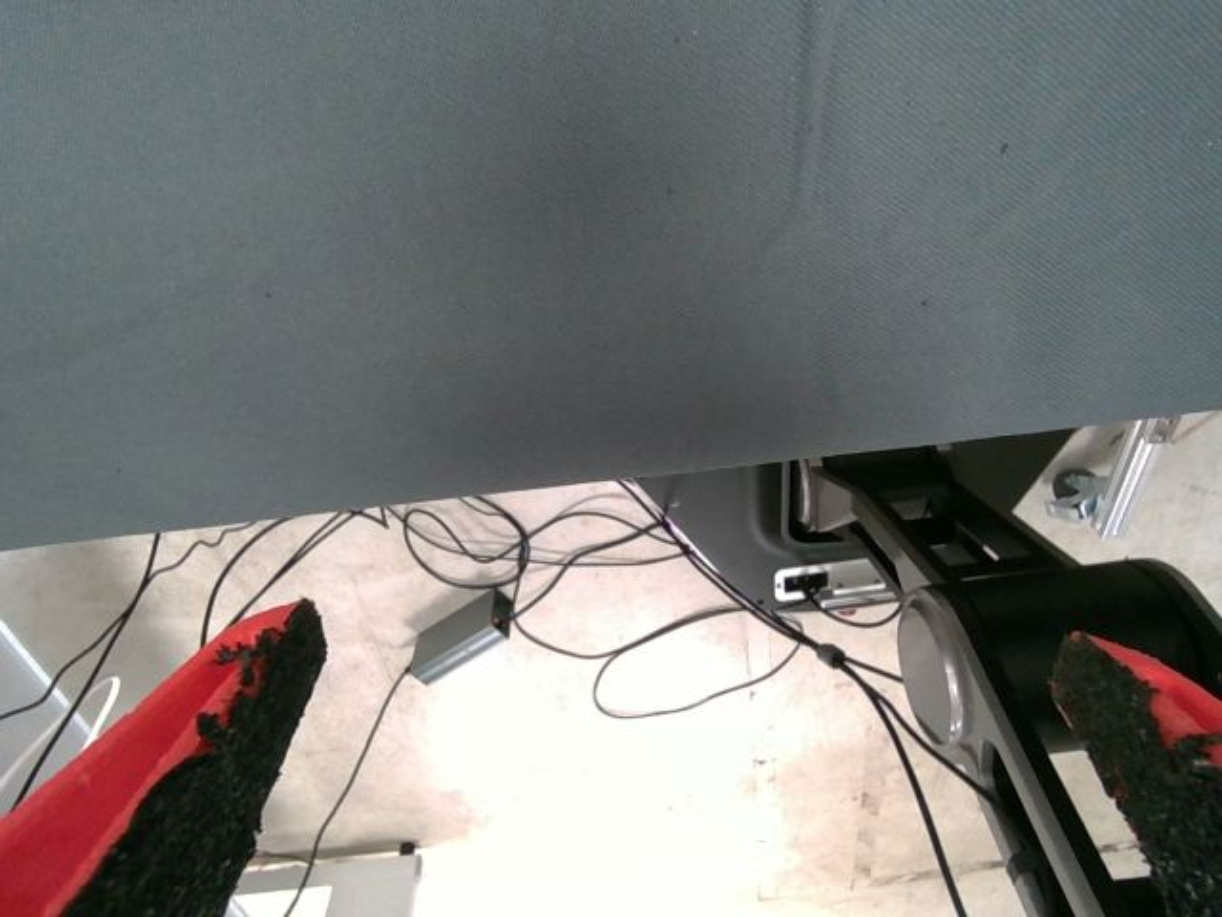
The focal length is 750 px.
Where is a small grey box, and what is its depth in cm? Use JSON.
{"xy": [478, 625], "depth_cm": 134.7}
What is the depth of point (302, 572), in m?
1.34
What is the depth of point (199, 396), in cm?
18.5
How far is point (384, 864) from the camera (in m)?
1.84
